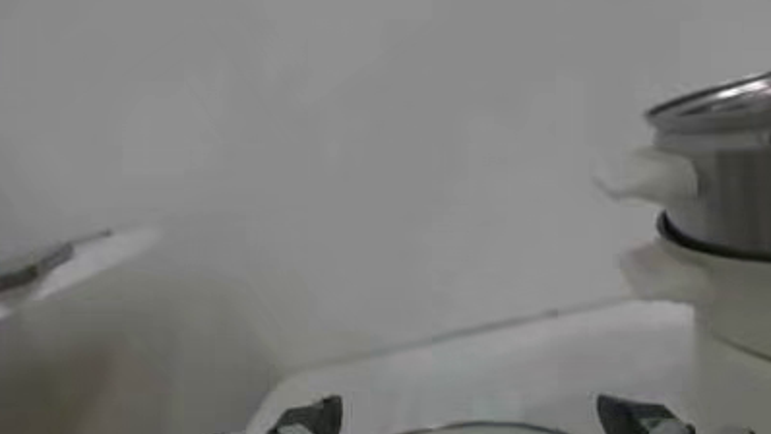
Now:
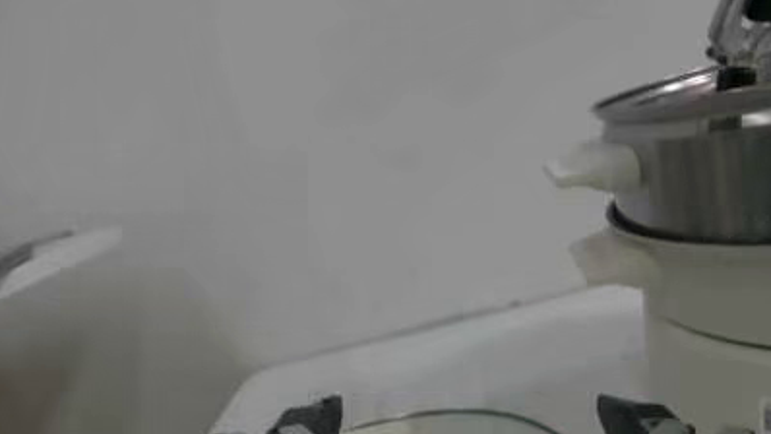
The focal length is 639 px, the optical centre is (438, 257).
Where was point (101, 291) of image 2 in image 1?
[139, 291]
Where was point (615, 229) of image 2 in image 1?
[666, 242]
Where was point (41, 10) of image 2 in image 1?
[87, 13]
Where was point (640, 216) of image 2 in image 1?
[695, 229]
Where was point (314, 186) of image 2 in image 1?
[351, 191]
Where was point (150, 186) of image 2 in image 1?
[188, 189]
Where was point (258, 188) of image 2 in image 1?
[295, 192]
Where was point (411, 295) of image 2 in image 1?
[446, 303]
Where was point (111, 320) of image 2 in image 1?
[147, 321]
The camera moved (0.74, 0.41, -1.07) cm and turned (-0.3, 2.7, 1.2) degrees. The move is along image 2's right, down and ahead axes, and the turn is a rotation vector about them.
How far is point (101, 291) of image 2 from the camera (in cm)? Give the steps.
Match in image 1: (139, 291)
Lens distortion: small
Corrected for the turn = (139, 291) rotated by (0.3, -2.7, -1.2) degrees = (102, 295)
Shift in y = 295 − 291 = 4 px, too small to triangulate
Depth by eye ≈ 74.7 cm
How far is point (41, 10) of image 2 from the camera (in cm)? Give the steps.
Match in image 1: (87, 13)
Lens distortion: small
Corrected for the turn = (87, 13) rotated by (0.3, -2.7, -1.2) degrees = (41, 10)
Shift in x = 41 − 41 = 0 px, too small to triangulate
Depth by eye ≈ 67.4 cm
